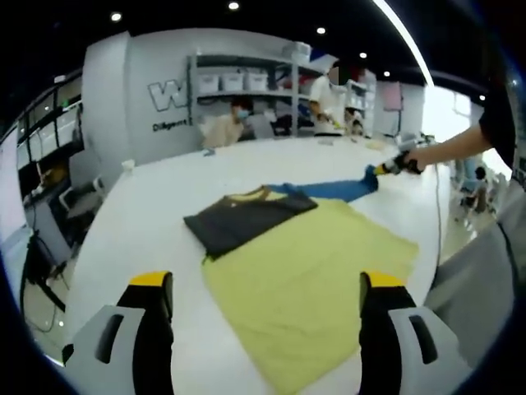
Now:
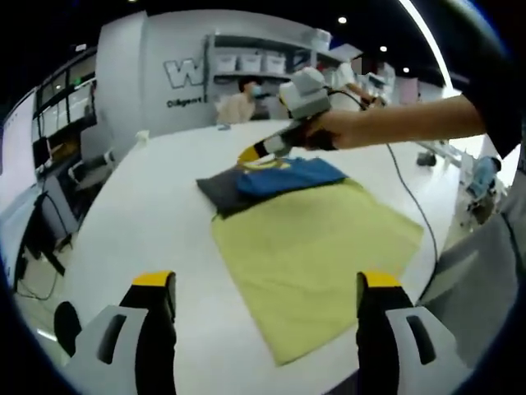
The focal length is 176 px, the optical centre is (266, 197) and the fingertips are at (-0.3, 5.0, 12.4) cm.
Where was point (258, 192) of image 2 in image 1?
[247, 228]
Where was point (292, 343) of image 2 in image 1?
[292, 379]
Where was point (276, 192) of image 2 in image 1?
[265, 225]
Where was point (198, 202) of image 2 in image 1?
[187, 243]
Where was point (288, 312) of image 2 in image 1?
[286, 354]
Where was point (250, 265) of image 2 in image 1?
[245, 311]
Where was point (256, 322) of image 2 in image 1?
[254, 363]
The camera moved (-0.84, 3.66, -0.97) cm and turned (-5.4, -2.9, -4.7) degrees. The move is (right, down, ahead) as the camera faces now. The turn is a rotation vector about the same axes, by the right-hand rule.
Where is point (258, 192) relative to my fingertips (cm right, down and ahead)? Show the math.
Same point in image 1: (247, 228)
Lens distortion: small
With the camera's turn undone = (247, 228) rotated by (5.4, 2.9, 4.7) degrees = (254, 210)
Disparity in y = 210 - 192 = 18 px
Pixels from centre = 210 - 197 = 13 px
Depth = (focal length * move down - pixels from centre * move ahead) / disparity = (176 * 3.66 - 13 * (-0.97)) / 18 = (644.16 - (-12.61)) / 18 = 656.77 / 18 = 36.5 cm
Right of the camera = (x - centre x) * depth / focal length = (258 - 266) * 36.5 / 176 = -1.7 cm
Down from the camera = (y - centre y) * depth / focal length = (192 - 197) * 36.5 / 176 = -1.0 cm
Offset = (right, down, depth) - fingertips = (-1.7, -1.0, 36.5) - (-0.3, 5.0, 12.4) = (-1.4, -6.0, 24.1) cm
Between the fingers? no
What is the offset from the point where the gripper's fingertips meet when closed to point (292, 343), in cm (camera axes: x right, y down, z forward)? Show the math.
Same point in image 1: (292, 379)
Lens distortion: too large to triangulate
Estimated depth ≈ 13.5 cm
Right of the camera ≈ 2.7 cm
Down from the camera ≈ 15.3 cm
Offset = (right, down, depth) - fingertips = (2.7, 15.3, 13.5) - (-0.3, 5.0, 12.4) = (3.0, 10.3, 1.1) cm
Between the fingers? no
